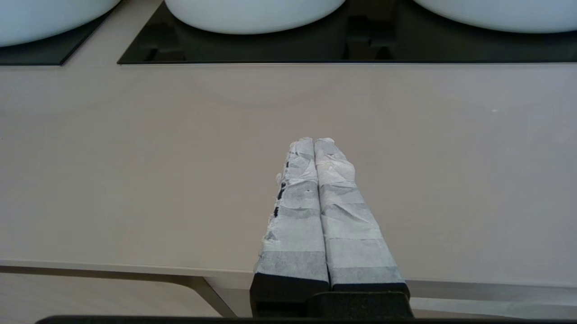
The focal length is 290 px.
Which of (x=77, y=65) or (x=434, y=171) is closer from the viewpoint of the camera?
(x=434, y=171)

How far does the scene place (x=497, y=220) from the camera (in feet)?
0.78

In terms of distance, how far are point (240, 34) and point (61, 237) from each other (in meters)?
0.34

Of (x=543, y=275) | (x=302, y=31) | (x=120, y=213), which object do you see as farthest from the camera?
(x=302, y=31)

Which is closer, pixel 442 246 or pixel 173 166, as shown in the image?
pixel 442 246

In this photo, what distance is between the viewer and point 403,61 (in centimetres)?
38.2

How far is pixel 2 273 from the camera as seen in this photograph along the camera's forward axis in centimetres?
23.8

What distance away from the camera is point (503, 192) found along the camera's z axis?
10.01 inches

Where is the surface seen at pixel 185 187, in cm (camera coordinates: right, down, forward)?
(-9.7, 2.0, 27.4)

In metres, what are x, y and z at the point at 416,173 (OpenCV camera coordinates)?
(0.118, 0.007, 0.271)

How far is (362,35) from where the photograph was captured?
0.43 m

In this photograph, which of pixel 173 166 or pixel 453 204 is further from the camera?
pixel 173 166

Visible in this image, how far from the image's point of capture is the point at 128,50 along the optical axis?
433 mm

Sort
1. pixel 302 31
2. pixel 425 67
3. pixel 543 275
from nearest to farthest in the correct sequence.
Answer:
pixel 543 275, pixel 425 67, pixel 302 31

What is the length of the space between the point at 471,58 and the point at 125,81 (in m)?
0.46

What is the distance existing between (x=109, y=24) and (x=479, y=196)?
0.59 m

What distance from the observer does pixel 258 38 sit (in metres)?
0.43

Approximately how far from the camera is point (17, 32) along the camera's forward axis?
1.414 ft

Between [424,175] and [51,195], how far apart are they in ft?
1.16

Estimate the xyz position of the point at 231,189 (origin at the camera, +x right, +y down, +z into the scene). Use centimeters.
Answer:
(-5.3, 2.1, 27.0)

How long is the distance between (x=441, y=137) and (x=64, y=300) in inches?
15.06

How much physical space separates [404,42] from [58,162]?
1.482ft

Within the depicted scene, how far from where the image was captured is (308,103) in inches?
13.39
